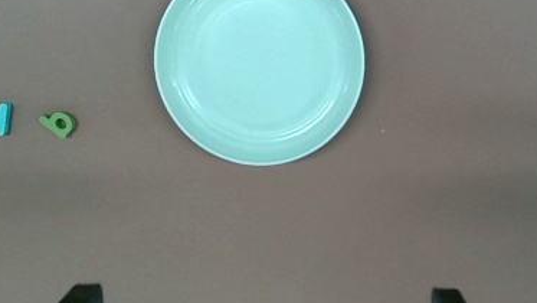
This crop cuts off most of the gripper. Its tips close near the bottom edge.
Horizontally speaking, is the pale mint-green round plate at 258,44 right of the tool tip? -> Nope.
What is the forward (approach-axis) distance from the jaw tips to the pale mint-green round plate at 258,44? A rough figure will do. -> That'd be 387 mm.
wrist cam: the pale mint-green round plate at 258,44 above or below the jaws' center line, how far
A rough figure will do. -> 67 mm up in the wrist view.
